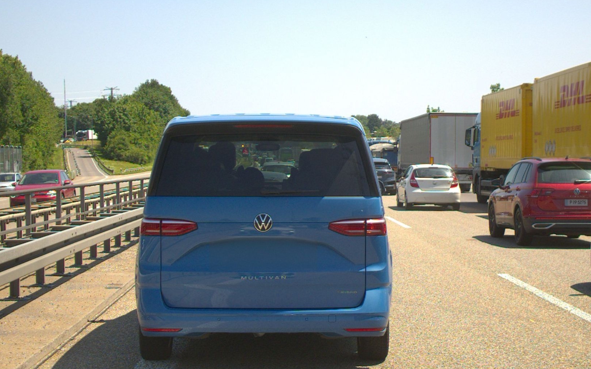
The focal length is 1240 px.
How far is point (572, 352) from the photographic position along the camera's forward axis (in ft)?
32.9

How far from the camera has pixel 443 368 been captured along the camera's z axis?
363 inches

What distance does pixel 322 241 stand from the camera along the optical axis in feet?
28.7

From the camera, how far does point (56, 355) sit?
31.9 ft

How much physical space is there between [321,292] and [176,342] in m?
1.32

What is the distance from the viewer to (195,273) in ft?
28.9

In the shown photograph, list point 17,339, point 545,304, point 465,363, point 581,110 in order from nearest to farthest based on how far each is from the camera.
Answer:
1. point 465,363
2. point 17,339
3. point 545,304
4. point 581,110

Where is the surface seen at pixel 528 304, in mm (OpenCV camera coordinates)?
(2515, 1286, 13441)

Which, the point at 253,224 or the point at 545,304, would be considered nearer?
the point at 253,224

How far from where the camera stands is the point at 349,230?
8.76 meters

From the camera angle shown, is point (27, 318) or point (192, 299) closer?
point (192, 299)

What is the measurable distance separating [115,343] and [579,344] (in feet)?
12.9

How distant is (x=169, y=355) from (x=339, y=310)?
1.35 metres

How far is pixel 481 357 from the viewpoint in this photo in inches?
385

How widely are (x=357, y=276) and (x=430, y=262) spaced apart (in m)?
10.1

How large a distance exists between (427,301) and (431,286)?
164cm

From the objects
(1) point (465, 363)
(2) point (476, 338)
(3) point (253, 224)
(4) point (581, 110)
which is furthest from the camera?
(4) point (581, 110)

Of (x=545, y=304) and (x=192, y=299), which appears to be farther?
(x=545, y=304)

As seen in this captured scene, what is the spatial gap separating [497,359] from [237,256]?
233 centimetres

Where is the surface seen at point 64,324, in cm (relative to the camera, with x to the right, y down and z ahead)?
(-206, 124, 1110)

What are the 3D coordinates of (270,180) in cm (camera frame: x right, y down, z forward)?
(-18, -3, 920)

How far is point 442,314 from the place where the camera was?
1259cm

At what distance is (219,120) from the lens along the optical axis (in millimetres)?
9036
